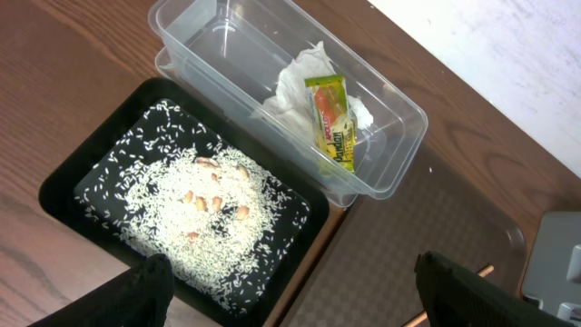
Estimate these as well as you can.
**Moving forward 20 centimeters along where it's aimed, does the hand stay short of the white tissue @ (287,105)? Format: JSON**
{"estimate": true}

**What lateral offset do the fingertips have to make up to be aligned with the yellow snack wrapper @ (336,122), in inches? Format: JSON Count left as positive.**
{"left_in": -2.3}

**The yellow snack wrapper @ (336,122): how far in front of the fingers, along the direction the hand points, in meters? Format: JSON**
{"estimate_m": 0.310}

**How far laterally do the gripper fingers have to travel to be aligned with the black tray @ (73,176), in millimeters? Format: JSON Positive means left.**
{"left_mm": 246}

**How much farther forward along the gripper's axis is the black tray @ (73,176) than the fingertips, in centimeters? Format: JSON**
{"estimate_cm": 21.7}

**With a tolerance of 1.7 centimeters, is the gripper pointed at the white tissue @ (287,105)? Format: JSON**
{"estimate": false}

